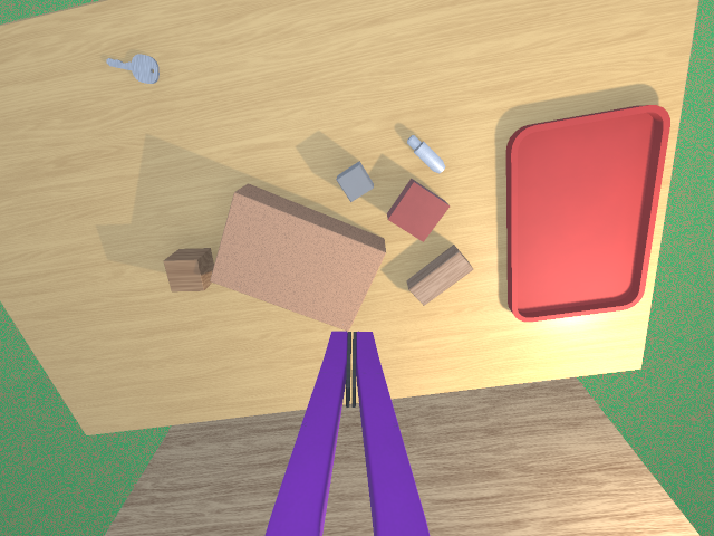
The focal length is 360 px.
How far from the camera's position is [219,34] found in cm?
37.5

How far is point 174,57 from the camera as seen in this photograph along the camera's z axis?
1.261ft

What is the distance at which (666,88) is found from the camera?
0.384m

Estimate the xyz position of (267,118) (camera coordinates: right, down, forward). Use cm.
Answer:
(-10.0, -16.6, 40.6)

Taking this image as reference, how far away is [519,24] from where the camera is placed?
0.365m

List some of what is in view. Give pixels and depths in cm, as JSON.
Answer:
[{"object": "box", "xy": [296, 257], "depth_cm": 41.6}, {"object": "key", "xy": [140, 67], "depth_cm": 38.5}, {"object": "plug", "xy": [426, 154], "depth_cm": 40.2}, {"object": "block", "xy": [417, 210], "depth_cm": 41.6}, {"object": "tray", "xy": [582, 211], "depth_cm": 43.5}, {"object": "cube", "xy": [355, 181], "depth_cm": 40.1}]

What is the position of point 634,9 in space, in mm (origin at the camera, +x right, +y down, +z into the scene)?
(272, -253, 358)

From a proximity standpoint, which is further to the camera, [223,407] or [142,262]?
[223,407]

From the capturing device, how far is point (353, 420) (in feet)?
2.500

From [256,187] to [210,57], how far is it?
0.139 metres

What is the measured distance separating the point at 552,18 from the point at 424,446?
66.0cm

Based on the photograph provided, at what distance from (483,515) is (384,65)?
62.7 cm

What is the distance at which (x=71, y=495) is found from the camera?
1717mm

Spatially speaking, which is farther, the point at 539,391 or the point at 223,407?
the point at 539,391

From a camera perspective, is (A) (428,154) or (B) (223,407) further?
(B) (223,407)

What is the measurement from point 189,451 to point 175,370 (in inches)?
12.79

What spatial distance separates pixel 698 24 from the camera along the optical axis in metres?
0.925

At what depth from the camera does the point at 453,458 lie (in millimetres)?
642
